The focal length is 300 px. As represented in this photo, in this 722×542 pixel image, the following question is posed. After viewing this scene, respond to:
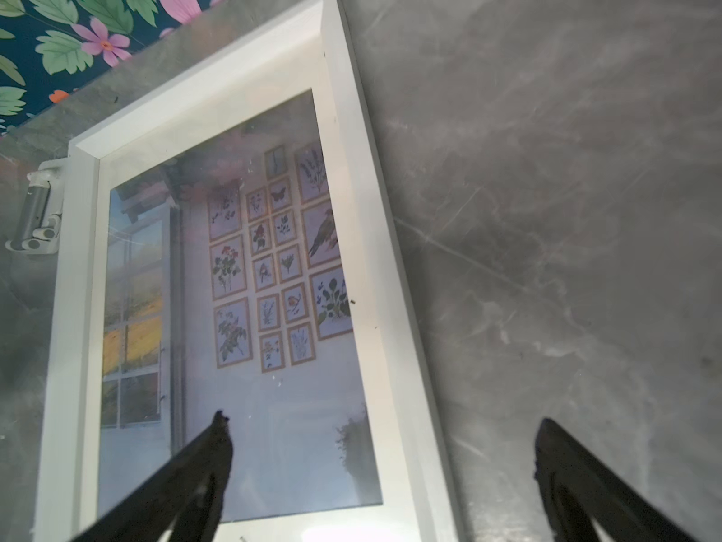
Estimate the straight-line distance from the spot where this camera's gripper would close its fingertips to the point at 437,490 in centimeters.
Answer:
11.5

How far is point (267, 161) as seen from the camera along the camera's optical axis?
0.28 meters

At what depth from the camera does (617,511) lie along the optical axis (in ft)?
0.20

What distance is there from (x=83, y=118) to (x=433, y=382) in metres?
0.54

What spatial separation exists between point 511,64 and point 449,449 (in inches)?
9.86

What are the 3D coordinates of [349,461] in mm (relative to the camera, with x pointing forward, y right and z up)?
(200, -6, -116)

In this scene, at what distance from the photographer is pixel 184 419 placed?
0.26 metres

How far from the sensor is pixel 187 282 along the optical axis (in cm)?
28.4

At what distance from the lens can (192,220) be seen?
297 mm

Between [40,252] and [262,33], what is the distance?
35.6 centimetres

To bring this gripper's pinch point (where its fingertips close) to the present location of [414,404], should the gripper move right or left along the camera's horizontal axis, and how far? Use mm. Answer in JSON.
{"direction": "right", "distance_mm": 29}

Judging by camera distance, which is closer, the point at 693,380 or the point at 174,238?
the point at 693,380

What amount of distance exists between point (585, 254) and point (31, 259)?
58.6 centimetres

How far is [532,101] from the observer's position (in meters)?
0.20

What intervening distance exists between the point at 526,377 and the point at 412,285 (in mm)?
86

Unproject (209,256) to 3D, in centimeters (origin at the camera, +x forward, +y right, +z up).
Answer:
(28.0, -13.4, 1.3)

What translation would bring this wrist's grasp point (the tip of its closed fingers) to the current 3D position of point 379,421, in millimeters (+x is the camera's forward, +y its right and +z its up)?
(100, 8, -42)

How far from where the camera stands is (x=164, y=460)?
25.7cm

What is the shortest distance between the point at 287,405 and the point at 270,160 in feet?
0.63

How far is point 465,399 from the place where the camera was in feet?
0.60

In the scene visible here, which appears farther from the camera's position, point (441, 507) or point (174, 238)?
point (174, 238)

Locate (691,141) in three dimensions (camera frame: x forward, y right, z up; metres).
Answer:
(0.163, 0.196, 0.072)

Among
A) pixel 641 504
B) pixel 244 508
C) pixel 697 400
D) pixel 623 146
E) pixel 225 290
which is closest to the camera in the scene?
pixel 641 504

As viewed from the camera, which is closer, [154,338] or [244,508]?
[244,508]

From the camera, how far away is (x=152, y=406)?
273 millimetres

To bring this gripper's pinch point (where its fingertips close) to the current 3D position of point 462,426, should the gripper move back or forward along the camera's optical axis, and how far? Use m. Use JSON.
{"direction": "forward", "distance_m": 0.084}

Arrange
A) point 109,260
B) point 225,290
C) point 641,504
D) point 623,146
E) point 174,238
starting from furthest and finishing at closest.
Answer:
point 109,260
point 174,238
point 225,290
point 623,146
point 641,504
